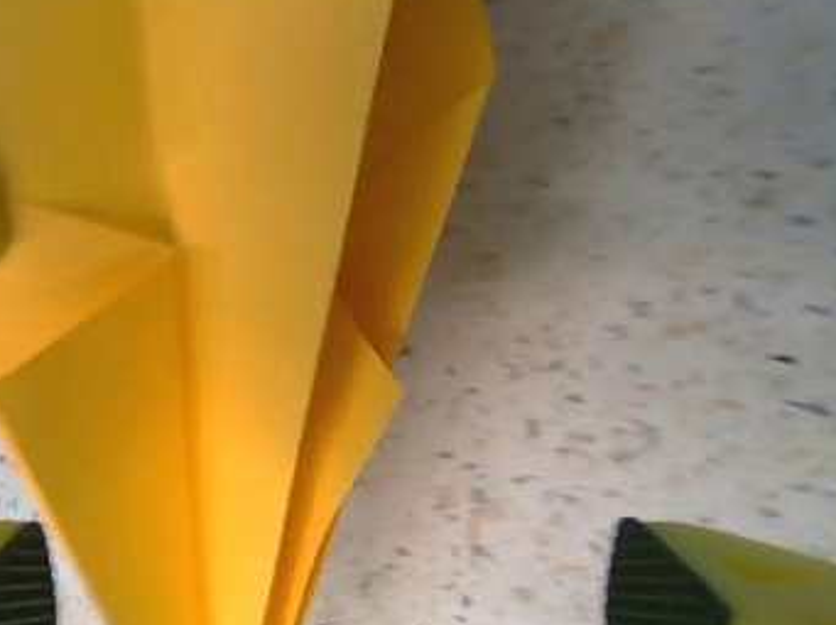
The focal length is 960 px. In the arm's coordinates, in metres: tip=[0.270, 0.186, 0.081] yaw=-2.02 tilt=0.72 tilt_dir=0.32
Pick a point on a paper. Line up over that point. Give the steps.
Paper: at (158, 8)
Where the gripper would land: (569, 438)
Error right in the picture ≈ -0.043 m
Error up in the picture ≈ 0.066 m
Picture right, in the arm's axes = (cos(yaw), sin(yaw)) = (cos(-2.02), sin(-2.02)) = (-0.434, -0.901)
Picture up, in the arm's axes = (-sin(yaw), cos(yaw)) = (0.901, -0.434)
Move = error right × picture right + error up × picture up = -0.043 × (-0.434, -0.901) + 0.066 × (0.901, -0.434) = (0.078, 0.010) m
Target = tip + move = (0.270, 0.186) + (0.078, 0.010) = (0.348, 0.196) m
Length of the move = √(0.078² + 0.010²) = 0.079 m
Already lined up (within 0.02 m)? 0.079 ≥ 0.02, so no
